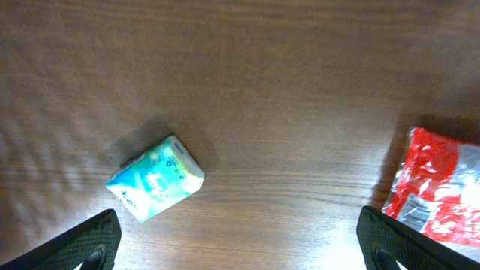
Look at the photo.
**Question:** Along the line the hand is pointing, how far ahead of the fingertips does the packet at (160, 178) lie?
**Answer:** about 10.3 centimeters

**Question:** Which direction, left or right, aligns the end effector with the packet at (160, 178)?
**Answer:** left

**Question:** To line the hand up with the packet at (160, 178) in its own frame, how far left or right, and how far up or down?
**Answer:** left 6.9 centimeters and down 5.6 centimeters

